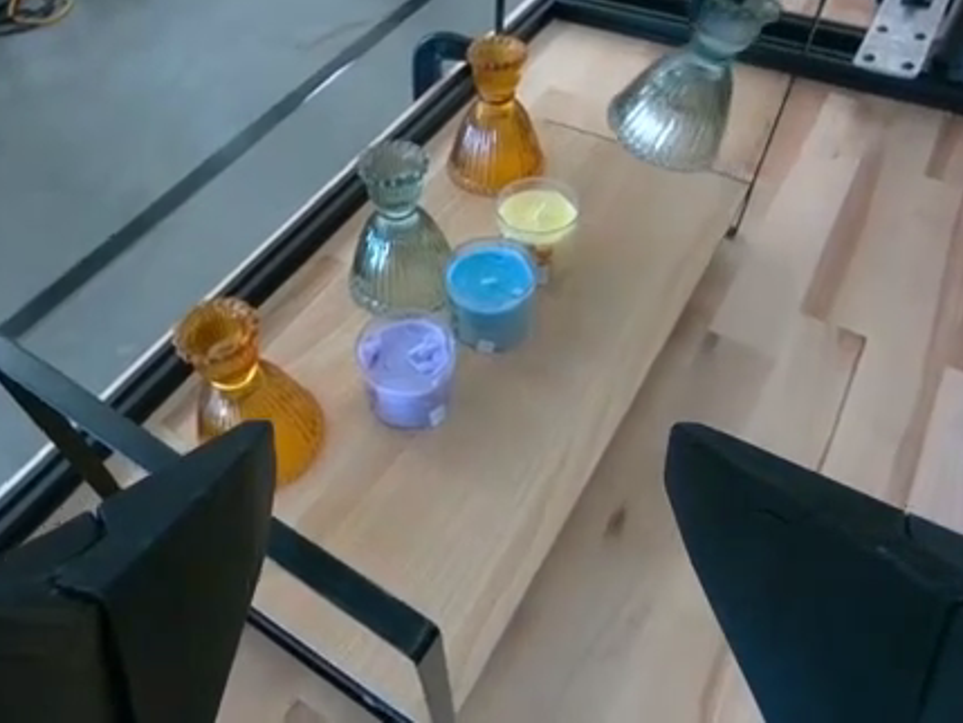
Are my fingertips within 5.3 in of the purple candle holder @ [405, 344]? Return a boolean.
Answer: False
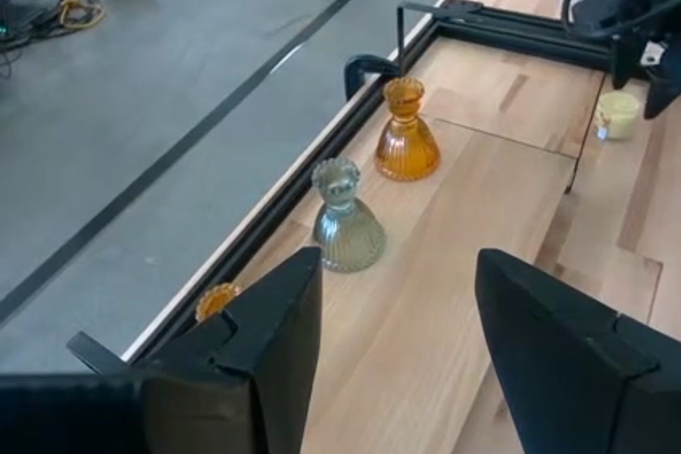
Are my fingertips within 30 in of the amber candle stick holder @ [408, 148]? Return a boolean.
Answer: True
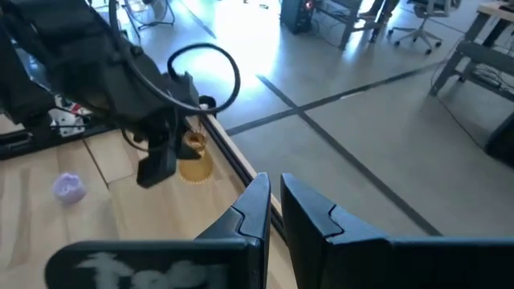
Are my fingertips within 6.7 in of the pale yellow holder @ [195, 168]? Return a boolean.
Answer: False
